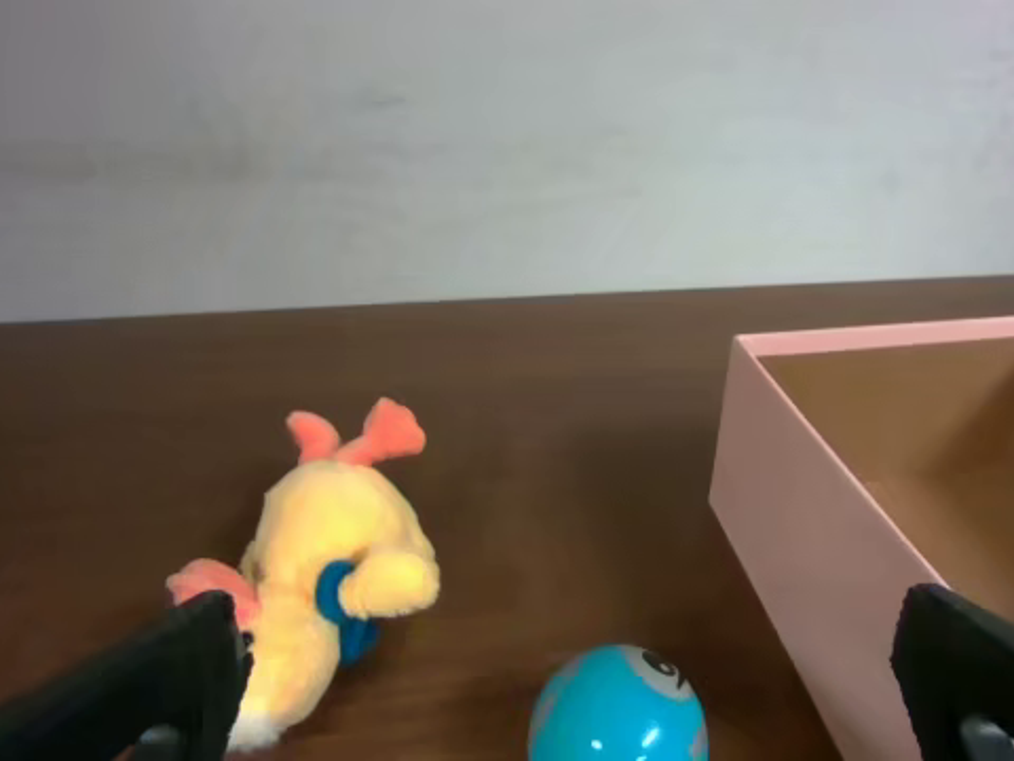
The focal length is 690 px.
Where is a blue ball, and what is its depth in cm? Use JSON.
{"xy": [617, 704], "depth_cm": 20.8}
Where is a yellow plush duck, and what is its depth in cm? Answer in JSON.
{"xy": [332, 571], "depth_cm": 26.4}
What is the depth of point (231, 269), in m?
0.580
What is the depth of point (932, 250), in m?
0.682
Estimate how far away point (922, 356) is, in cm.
34.3
